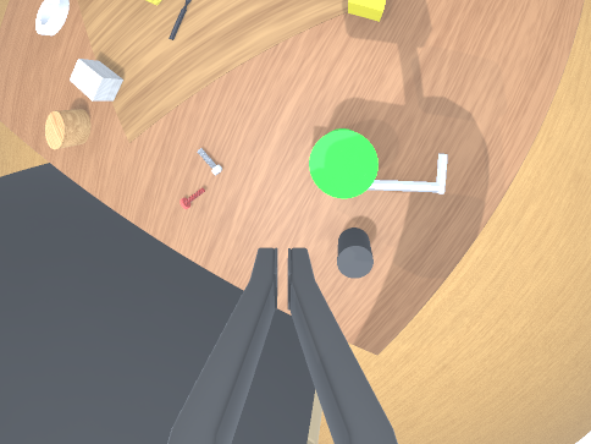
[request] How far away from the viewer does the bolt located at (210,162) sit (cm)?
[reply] About 24.8 cm
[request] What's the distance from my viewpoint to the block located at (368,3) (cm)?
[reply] About 16.7 cm
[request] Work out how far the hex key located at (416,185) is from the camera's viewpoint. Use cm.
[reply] About 22.6 cm
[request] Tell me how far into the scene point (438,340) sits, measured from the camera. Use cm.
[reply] About 115.9 cm
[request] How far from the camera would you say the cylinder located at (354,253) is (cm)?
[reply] About 22.0 cm
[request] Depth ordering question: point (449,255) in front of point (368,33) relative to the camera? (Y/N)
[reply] N
